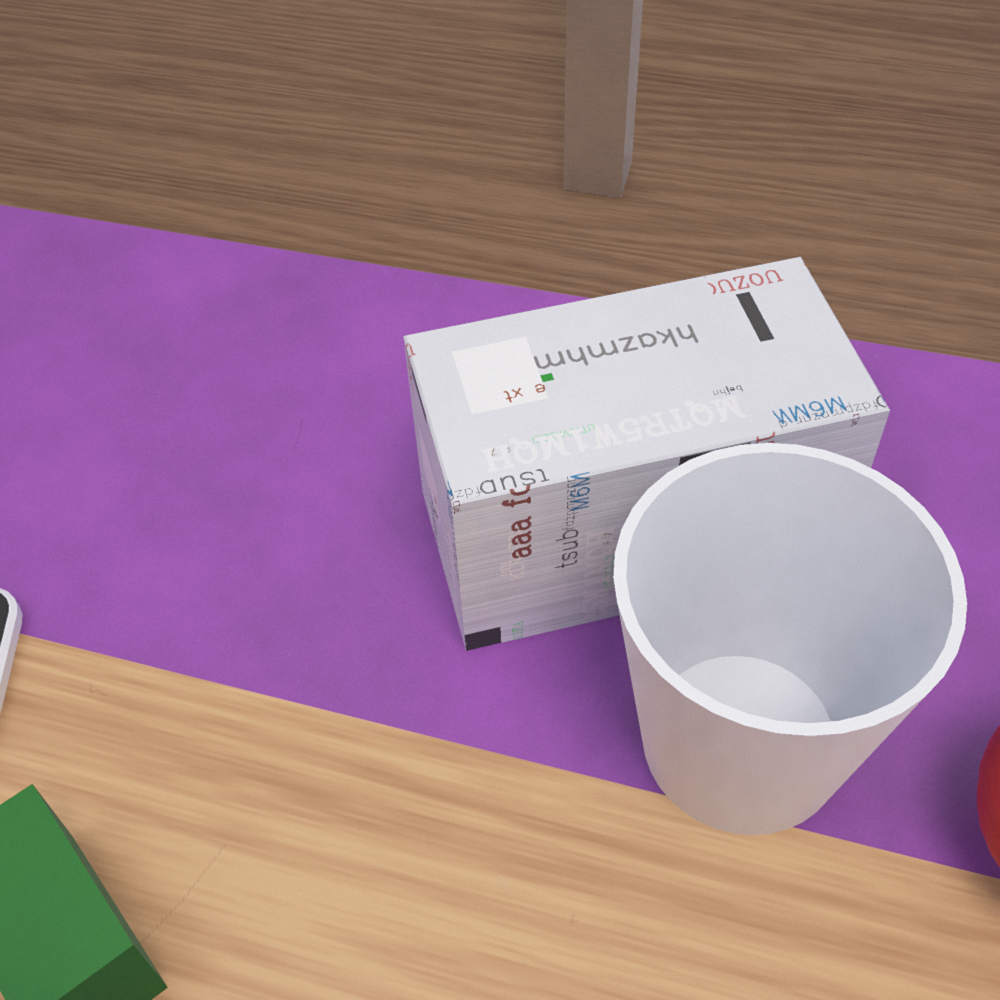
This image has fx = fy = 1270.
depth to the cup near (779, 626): 37.3cm
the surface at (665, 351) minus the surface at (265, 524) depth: -6.3cm
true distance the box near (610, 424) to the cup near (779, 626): 8.2cm
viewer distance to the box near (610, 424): 34.9cm
